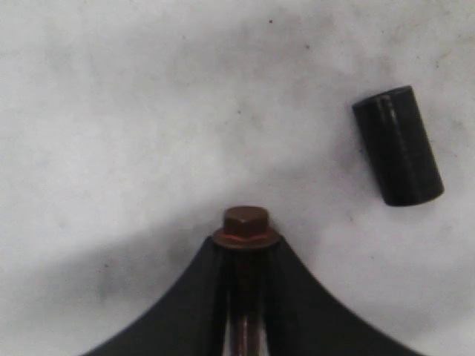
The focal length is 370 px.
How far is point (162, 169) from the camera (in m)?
0.11
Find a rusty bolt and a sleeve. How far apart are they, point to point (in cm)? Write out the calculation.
Rusty bolt: at (245, 226), depth ~ 10.7 cm
Sleeve: at (398, 145), depth ~ 9.9 cm
Offset across the image ~ 4.7 cm
Depth offset = 10.7 - 9.9 = 0.8 cm
Distance = sqrt(offset across the image**2 + depth offset**2) = sqrt(4.7**2 + 0.8**2) = 4.8 cm
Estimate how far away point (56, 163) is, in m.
0.11
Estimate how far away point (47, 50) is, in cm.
10.4
